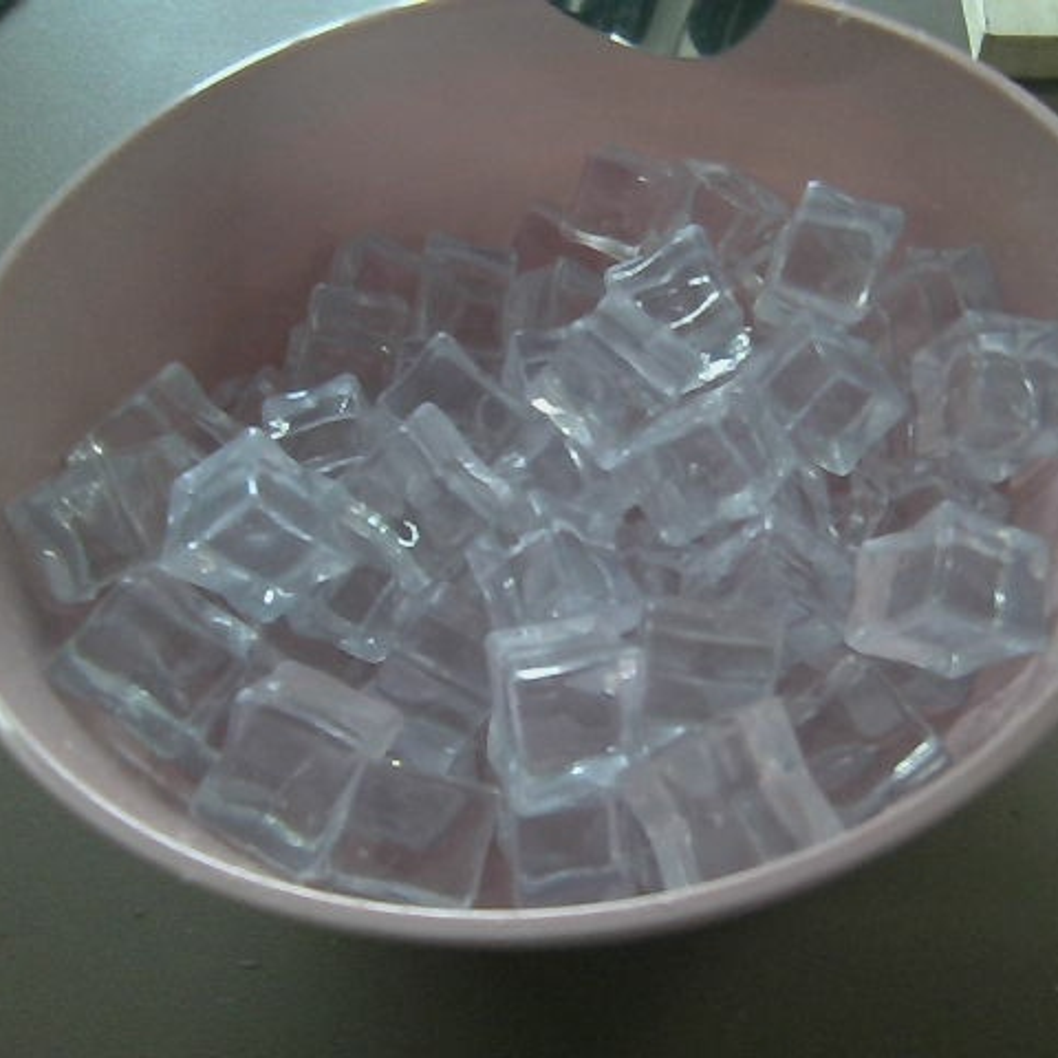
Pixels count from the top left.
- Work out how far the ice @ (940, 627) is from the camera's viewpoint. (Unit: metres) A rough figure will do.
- 0.16 m
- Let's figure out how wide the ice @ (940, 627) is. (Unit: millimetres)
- 28 mm
